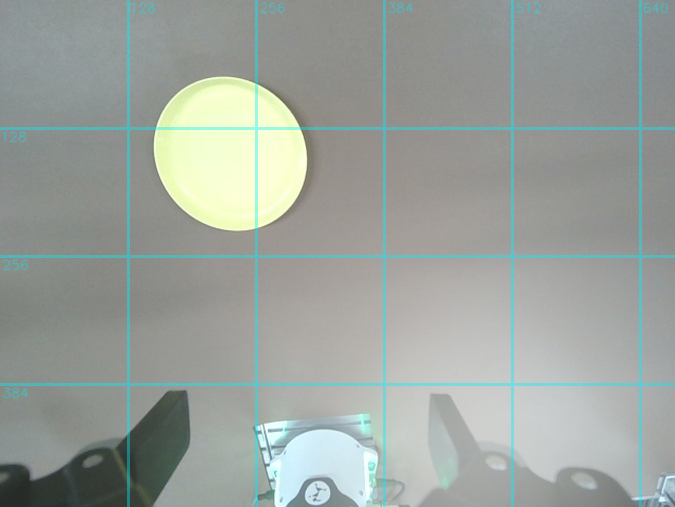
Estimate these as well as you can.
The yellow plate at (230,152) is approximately 18.6 cm in width.
